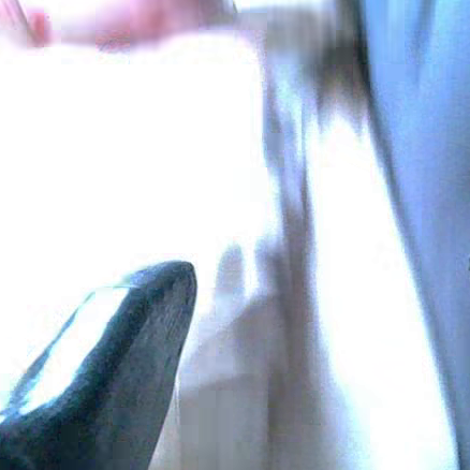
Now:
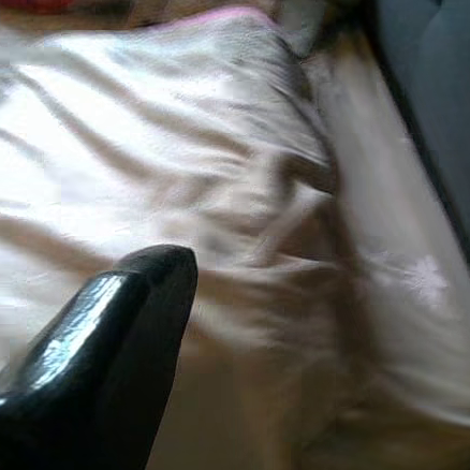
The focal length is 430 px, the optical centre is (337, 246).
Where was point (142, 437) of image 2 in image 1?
on the gripper
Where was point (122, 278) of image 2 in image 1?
on the gripper
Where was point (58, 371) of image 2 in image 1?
on the gripper
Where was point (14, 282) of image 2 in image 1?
out of view
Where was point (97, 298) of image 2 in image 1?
on the gripper
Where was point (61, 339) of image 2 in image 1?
on the gripper
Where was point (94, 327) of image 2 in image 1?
on the gripper
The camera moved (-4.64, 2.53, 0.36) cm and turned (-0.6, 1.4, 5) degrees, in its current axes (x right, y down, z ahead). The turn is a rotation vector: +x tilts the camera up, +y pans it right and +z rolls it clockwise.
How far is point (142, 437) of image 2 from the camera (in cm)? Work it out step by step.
In image 1: it moves with the camera, so can't triangulate
Depth by eye ≈ 7.2 cm
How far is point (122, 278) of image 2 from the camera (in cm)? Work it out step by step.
In image 1: it moves with the camera, so can't triangulate
Depth by eye ≈ 7.3 cm
